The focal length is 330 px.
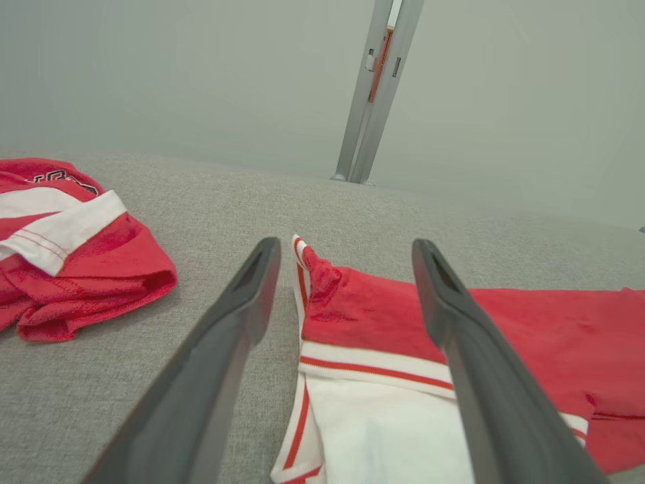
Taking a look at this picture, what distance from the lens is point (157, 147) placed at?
0.677 meters

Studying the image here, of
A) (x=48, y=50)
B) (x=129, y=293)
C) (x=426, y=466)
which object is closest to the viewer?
(x=426, y=466)

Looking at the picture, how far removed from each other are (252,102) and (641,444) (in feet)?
2.276

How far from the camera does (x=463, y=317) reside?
0.250 ft

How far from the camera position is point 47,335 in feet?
0.579

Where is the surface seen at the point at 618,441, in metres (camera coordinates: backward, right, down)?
(-0.182, 0.175, 0.119)

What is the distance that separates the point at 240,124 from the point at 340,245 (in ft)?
1.571

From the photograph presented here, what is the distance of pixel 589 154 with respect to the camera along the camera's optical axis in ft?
2.556

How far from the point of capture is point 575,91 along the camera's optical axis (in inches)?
26.69

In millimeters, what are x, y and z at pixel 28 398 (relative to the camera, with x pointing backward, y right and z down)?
(-157, -140, 75)

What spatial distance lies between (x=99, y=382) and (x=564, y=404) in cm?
25.2

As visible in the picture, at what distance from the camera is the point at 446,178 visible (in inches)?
30.64

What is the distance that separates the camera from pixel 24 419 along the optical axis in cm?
15.0

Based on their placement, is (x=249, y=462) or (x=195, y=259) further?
(x=195, y=259)

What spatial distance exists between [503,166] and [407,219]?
55.9 cm

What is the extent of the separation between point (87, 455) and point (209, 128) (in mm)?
625

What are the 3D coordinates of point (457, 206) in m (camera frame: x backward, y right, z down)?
(-0.438, 0.184, -0.049)

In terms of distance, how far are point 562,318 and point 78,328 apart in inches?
13.24

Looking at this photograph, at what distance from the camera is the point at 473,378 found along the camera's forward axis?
66 mm

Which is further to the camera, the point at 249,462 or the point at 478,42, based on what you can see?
the point at 478,42

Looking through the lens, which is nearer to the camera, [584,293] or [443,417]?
[443,417]

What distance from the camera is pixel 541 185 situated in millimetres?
821

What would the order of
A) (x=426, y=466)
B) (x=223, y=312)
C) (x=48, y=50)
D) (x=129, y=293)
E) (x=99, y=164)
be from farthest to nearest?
(x=48, y=50) > (x=99, y=164) > (x=129, y=293) > (x=426, y=466) > (x=223, y=312)
